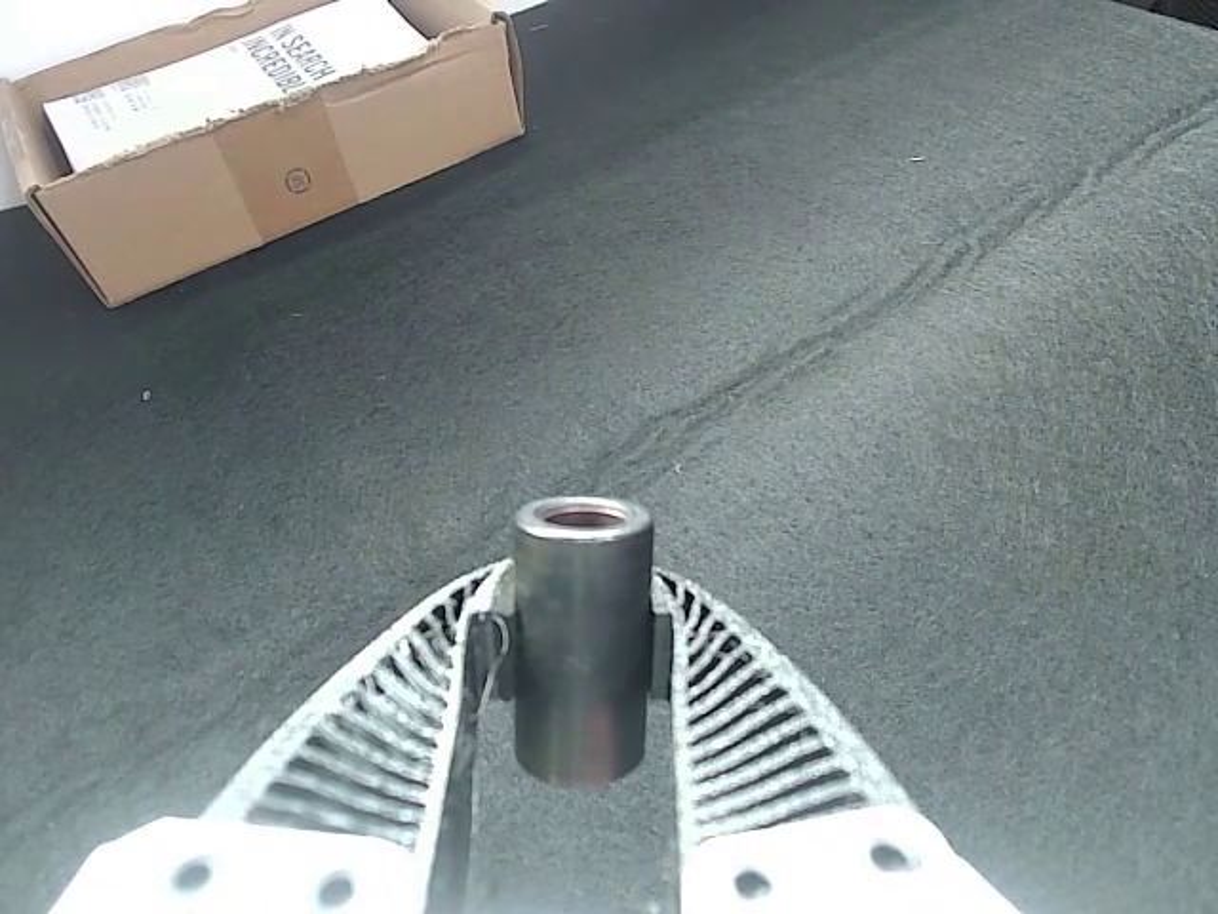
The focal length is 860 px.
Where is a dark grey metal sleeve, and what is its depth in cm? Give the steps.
Position in the image: (581, 657)
Edge pixels: (582, 497), (582, 785)
Apparent span = 785 - 497 = 288 px
Physical span ≈ 3.9 cm
Depth = focal length · physical span / apparent span = 860 · 3.9 / 288 = 11.6 cm
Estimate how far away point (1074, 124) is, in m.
0.34
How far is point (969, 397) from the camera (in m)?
0.26
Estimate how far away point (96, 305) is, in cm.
33.5
